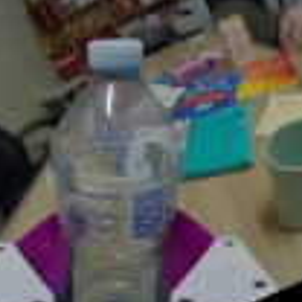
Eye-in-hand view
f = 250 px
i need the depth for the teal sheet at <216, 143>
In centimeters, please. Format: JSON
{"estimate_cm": 46.7}
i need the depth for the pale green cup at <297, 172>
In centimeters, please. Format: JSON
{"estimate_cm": 20.6}
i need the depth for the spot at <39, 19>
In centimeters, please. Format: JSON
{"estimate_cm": 282.0}
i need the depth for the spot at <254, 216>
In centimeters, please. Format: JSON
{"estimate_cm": 31.2}
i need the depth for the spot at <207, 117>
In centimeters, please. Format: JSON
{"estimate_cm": 56.3}
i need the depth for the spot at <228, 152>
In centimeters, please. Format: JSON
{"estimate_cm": 42.9}
